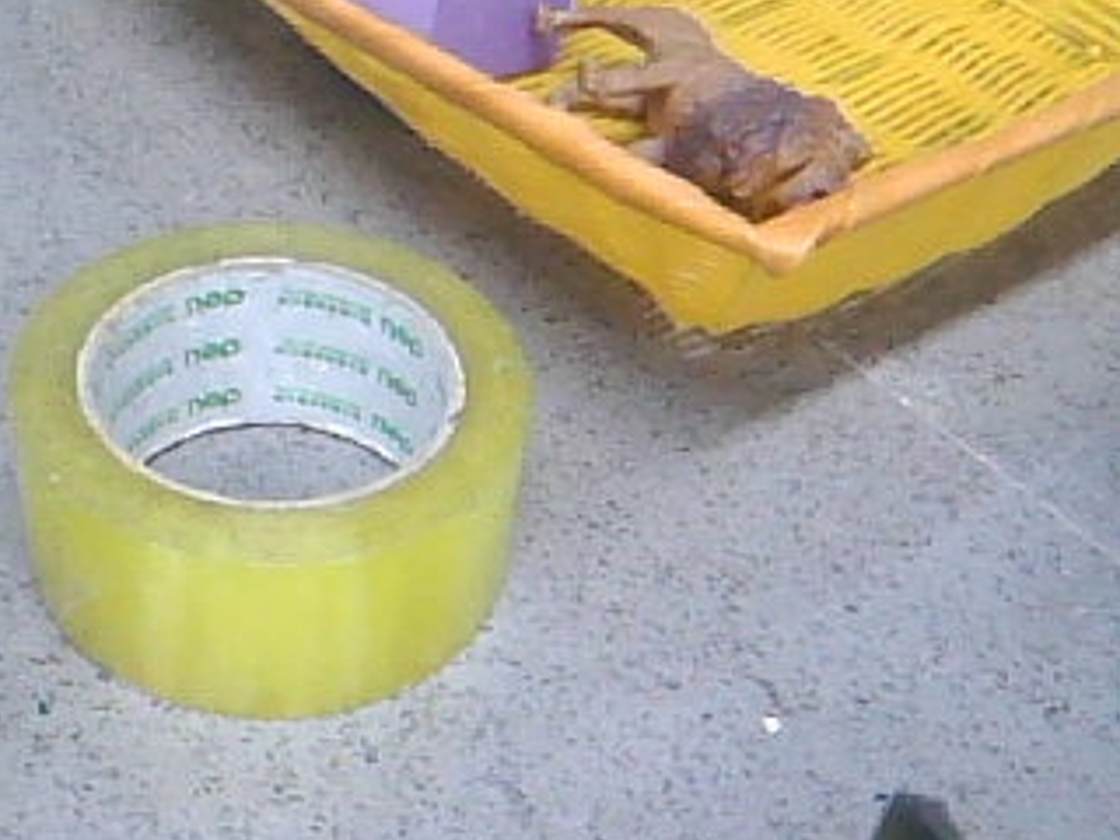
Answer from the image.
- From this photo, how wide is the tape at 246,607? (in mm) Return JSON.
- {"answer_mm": 101}
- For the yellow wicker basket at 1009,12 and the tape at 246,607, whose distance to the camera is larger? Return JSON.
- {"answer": "yellow wicker basket"}
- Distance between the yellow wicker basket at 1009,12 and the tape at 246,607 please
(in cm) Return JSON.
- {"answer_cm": 38.7}
